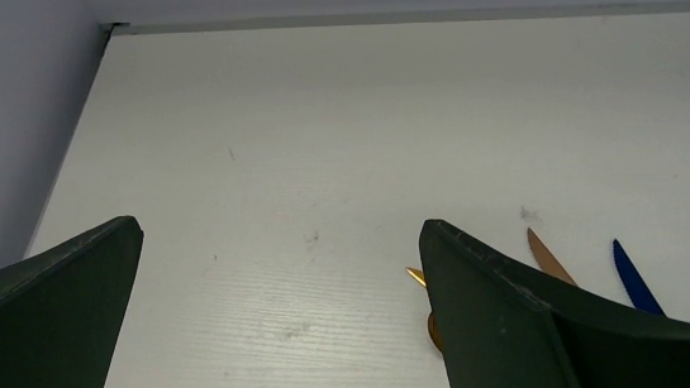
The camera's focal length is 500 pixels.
What's the remaining forward stroke to the blue knife, in cm? Roughly is fine. Tell me briefly.
Still 9 cm.
Left or right of the claw is the blue knife? Tell me briefly.
Easy: right.
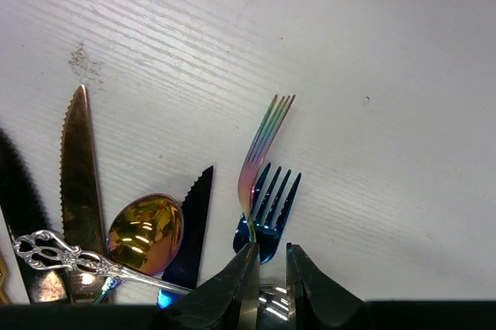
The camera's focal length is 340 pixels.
What's the remaining forward stroke to the gold knife at (80, 203), in cm? Roughly is fine. Tell me briefly.
Still 3 cm.
Left or right of the claw is the gold knife at (80, 203)? Tell me briefly.
Easy: left.
